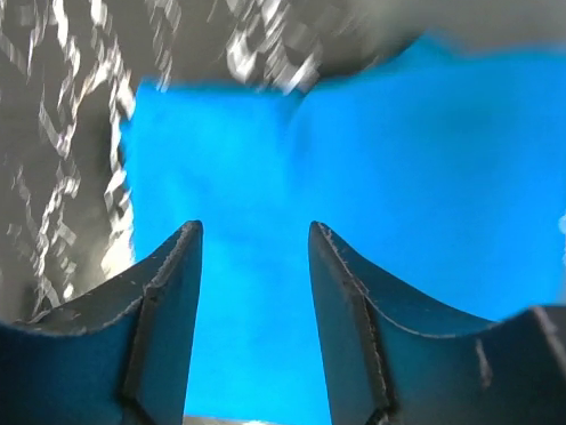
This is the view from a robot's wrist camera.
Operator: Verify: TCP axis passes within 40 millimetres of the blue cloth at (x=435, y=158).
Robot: no
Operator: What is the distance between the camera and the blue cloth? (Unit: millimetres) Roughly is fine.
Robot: 213 millimetres
